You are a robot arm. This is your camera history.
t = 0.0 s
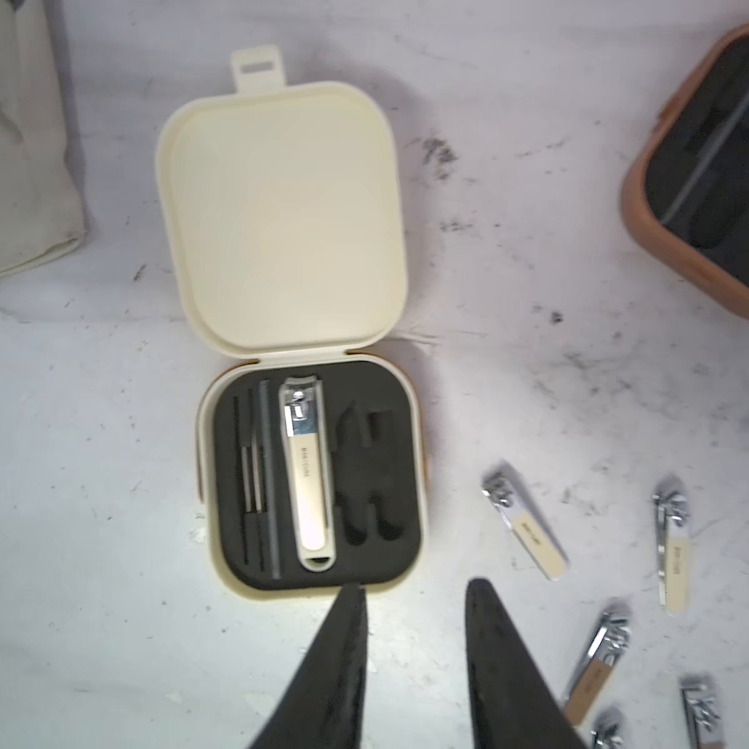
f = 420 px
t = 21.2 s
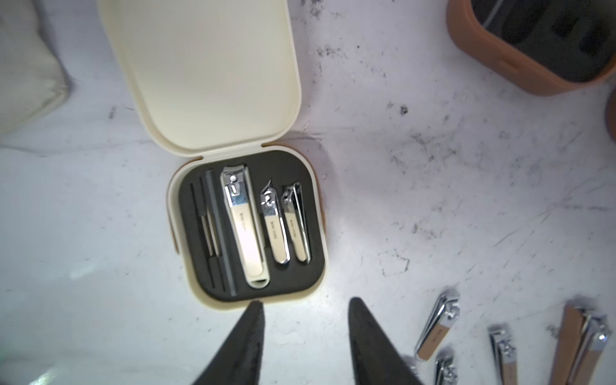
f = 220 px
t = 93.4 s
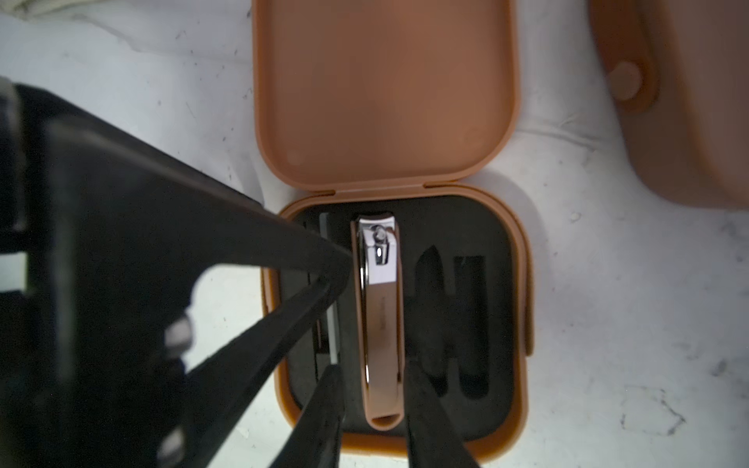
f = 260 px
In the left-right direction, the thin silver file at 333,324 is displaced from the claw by 16 mm left.
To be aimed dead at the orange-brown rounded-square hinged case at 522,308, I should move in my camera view up.
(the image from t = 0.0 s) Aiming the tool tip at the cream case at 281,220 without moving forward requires 63 mm left and 57 mm up.
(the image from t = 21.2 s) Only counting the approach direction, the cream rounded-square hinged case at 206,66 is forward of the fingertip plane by 92 mm.
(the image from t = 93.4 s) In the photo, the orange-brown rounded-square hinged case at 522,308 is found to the right of the gripper.
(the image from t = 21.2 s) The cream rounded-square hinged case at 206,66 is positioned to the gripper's left.
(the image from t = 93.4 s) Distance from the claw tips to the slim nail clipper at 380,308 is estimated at 24 mm.
